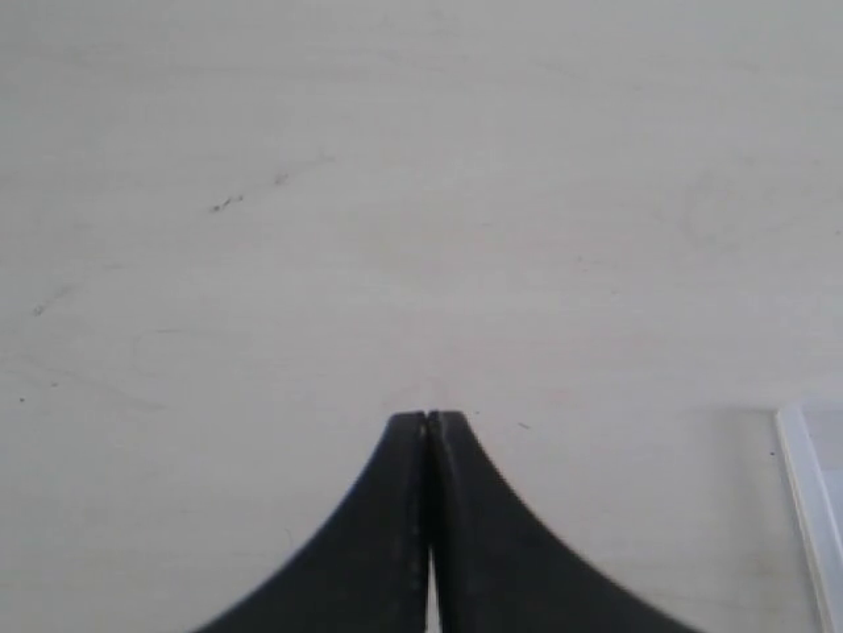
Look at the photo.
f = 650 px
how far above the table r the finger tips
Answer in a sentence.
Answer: The fingertips are 0.115 m off the table.
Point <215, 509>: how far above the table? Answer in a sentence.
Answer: Relative to the table, the height of point <215, 509> is 0.000 m.
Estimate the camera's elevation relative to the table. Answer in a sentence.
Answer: The lens's height over the table is 0.236 m.
